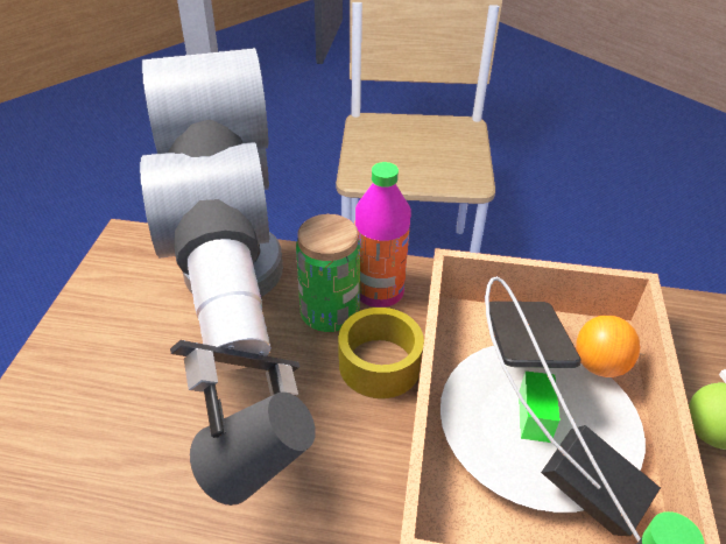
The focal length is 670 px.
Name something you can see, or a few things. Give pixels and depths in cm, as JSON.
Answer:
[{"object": "bottle", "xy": [382, 238], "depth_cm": 77.9}, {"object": "cup", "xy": [252, 447], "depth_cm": 50.2}]

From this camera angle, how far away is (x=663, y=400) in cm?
70.8

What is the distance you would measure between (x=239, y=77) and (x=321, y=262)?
8.65 inches

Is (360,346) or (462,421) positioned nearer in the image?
(462,421)

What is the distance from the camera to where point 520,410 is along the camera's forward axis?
737 mm

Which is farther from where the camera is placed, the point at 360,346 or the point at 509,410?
the point at 360,346

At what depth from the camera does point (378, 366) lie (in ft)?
2.399

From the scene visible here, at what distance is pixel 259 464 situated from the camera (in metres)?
0.506

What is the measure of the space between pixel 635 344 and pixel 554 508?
19.8cm

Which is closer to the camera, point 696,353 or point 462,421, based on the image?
point 462,421

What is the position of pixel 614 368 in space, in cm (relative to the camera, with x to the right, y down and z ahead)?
(26.6, 10.2, 72.6)

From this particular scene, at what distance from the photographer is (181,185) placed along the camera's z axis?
2.006 ft

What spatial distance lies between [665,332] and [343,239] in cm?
36.3

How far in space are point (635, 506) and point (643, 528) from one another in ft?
0.164

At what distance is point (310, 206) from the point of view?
99.42 inches

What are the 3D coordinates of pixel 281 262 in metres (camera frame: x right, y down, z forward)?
(-0.109, -0.013, 0.886)

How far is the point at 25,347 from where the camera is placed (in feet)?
2.622

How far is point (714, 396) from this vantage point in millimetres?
701
